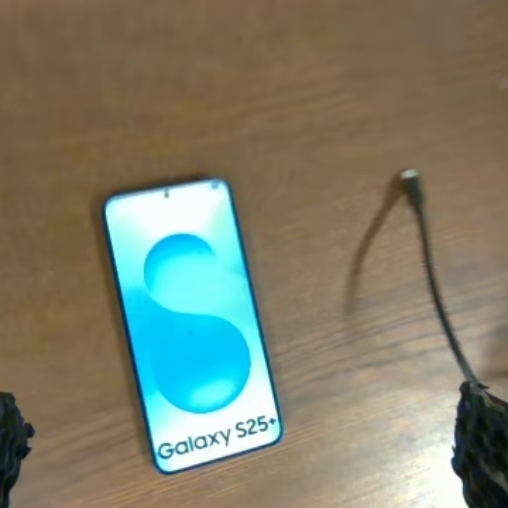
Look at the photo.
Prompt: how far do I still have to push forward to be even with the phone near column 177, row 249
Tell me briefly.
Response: About 16.8 centimetres along the axis.

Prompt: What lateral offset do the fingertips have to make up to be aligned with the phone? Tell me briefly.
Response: I'd say 3.7 centimetres to the left.

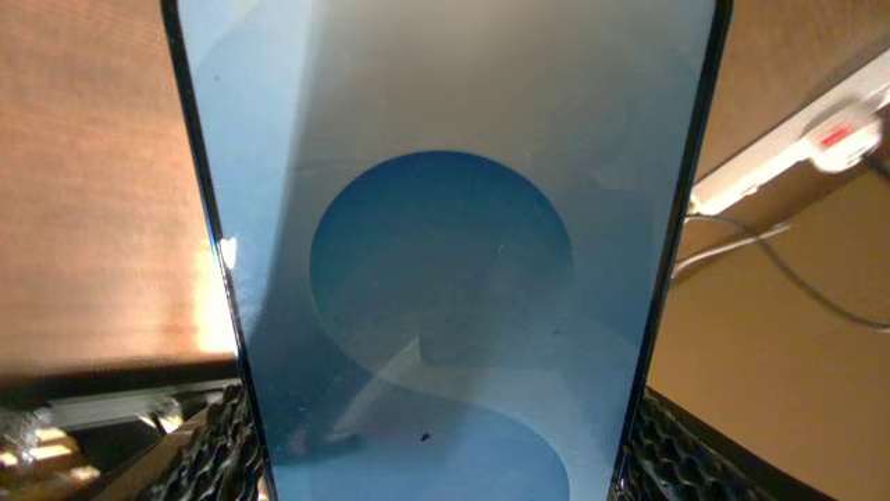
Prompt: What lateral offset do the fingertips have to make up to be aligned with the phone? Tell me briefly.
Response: I'd say 0.1 centimetres to the right.

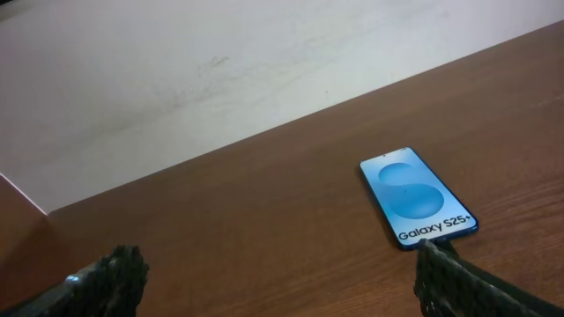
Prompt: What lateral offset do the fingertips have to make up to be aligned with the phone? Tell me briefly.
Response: I'd say 15.0 centimetres to the right.

